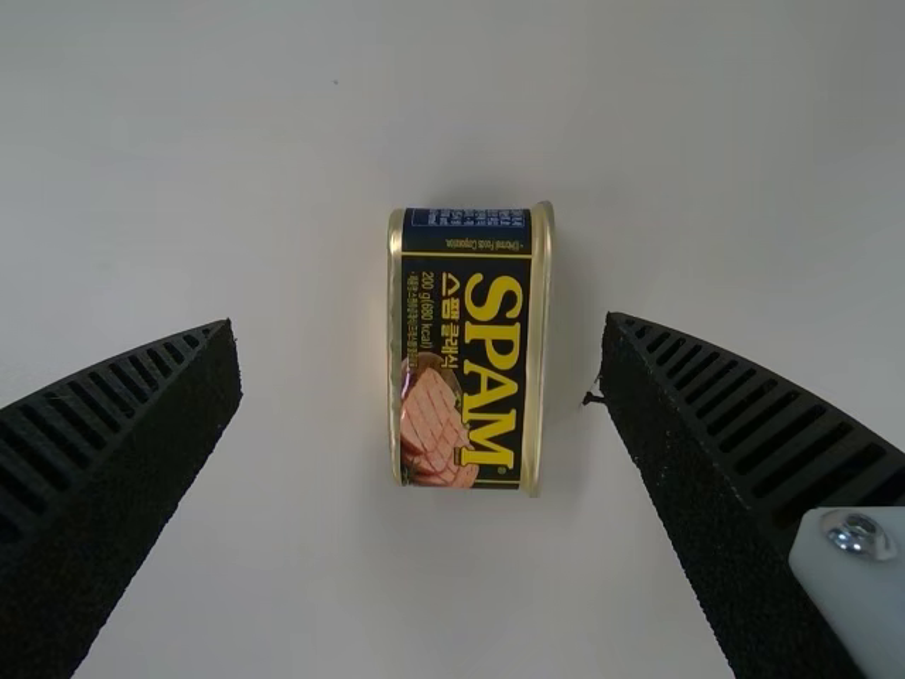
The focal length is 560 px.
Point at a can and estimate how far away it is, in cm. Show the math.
Pixel: (470, 269)
Edge pixels: (456, 487), (472, 210)
Apparent size = √((472 − 456)² + (487 − 210)²) = 277 px
True size ≈ 9.1 cm
Depth = focal length × true size ÷ apparent size = 560 × 9.1 ÷ 277 = 18.4 cm
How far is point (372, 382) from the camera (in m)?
0.232
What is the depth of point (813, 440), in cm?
7.4
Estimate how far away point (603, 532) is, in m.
0.247
